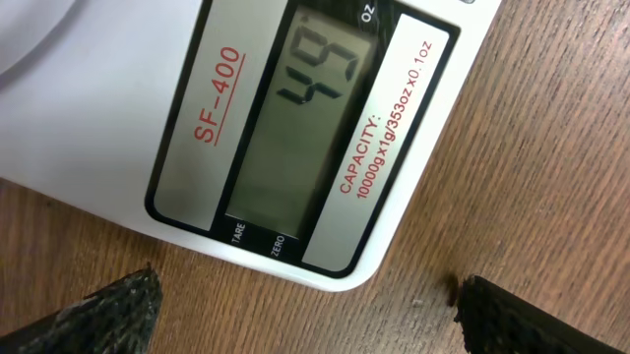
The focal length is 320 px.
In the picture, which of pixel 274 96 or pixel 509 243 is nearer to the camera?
pixel 274 96

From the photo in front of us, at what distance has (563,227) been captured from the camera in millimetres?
94

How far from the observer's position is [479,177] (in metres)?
0.09

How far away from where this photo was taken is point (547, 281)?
0.10 metres

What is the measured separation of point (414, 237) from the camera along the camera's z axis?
98 mm

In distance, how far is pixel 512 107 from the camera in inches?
3.50

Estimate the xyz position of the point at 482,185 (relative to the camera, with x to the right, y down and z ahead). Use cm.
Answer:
(4.9, 0.2, 9.3)

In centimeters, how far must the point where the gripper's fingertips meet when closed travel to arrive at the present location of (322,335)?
2.2

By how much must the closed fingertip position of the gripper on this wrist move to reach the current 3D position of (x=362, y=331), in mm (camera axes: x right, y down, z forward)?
(16, 17, 9)

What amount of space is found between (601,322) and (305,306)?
3.63 inches

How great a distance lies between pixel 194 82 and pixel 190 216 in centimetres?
3.2

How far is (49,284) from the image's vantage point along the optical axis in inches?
4.31

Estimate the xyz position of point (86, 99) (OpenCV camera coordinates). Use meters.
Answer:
(-0.052, -0.018, 0.072)

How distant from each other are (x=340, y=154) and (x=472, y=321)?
6.4 cm

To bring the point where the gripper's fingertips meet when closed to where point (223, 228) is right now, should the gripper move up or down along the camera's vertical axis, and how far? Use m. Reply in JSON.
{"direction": "up", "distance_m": 0.021}

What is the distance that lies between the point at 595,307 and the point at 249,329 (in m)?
0.11

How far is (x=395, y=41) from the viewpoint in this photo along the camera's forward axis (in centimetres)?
7.3

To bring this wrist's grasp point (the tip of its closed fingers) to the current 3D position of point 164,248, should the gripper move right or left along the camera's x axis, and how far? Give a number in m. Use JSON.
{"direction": "left", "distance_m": 0.048}

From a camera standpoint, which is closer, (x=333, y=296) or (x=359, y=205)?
(x=359, y=205)

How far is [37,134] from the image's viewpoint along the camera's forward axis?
0.244ft

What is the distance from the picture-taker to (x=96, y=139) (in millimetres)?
74

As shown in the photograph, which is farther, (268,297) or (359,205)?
(268,297)

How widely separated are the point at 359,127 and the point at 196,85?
0.127 ft

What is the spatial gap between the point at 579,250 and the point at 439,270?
0.136ft

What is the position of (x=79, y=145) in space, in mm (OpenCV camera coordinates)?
(-56, -8, 75)
